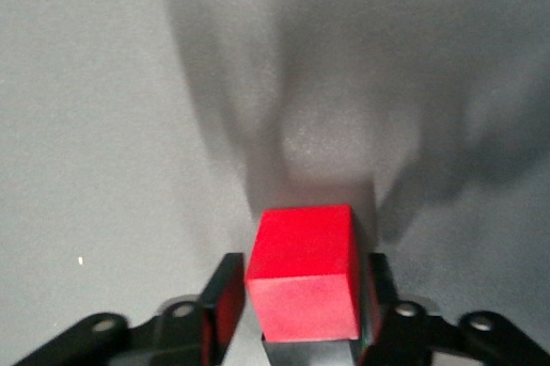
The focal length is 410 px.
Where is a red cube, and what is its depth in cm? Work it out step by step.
Pixel: (302, 272)
Endpoints: (298, 208), (305, 340)
Size in the image = sqrt((305 - 298)^2 + (340 - 208)^2) = 132 px
Physical size: about 4.6 cm
Distance from the camera = focal length * physical size / size in the image = 410 * 4.6 / 132 = 14.3 cm
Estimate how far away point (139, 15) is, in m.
0.126
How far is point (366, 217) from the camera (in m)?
0.158
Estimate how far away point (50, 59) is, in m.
0.135
